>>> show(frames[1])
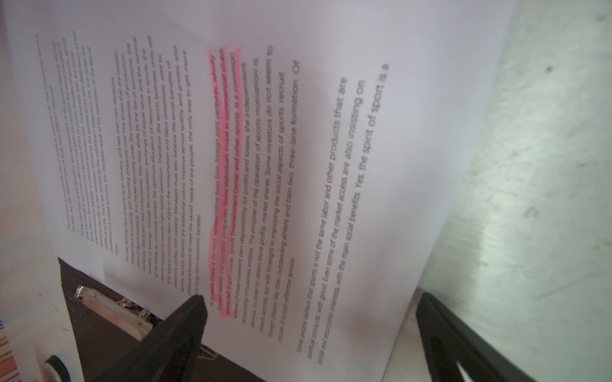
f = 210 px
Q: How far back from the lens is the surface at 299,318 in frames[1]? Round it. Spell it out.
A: Twelve centimetres
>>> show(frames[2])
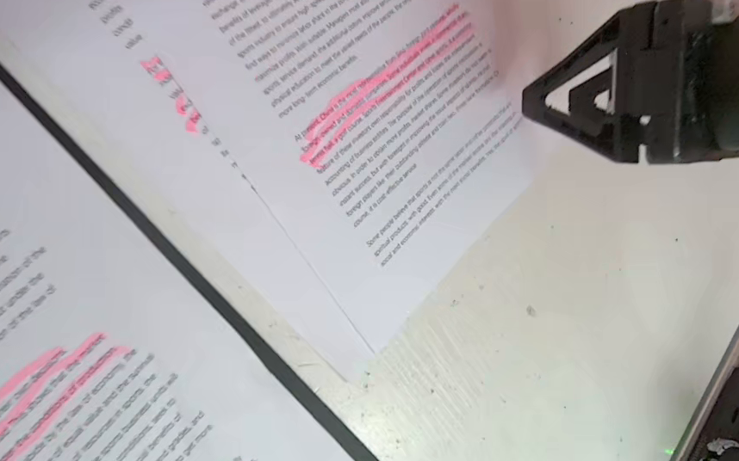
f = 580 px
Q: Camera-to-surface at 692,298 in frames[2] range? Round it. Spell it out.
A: Forty-seven centimetres
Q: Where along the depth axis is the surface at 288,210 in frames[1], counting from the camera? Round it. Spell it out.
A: Eleven centimetres
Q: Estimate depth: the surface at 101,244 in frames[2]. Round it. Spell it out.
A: Twenty-five centimetres
